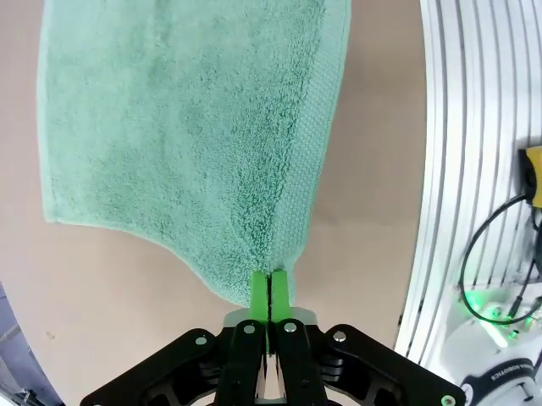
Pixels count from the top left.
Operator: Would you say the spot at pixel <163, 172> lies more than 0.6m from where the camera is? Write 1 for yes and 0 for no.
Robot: 0
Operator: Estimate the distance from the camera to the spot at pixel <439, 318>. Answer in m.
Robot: 0.423m
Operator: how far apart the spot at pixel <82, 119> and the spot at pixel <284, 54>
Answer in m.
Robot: 0.207m
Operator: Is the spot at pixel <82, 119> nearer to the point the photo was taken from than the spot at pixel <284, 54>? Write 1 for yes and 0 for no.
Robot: 0
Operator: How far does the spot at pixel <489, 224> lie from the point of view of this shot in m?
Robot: 0.365m
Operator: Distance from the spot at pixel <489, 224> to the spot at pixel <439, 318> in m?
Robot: 0.172m
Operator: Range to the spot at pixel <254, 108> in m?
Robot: 0.222m
